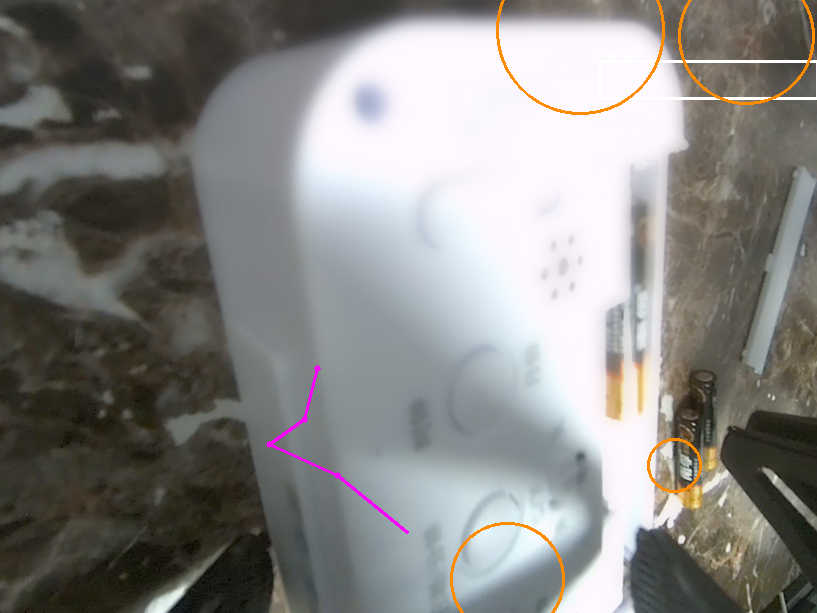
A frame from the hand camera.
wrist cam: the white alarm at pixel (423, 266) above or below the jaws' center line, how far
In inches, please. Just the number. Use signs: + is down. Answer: -2.4
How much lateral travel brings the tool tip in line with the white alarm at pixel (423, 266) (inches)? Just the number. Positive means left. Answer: 0.1
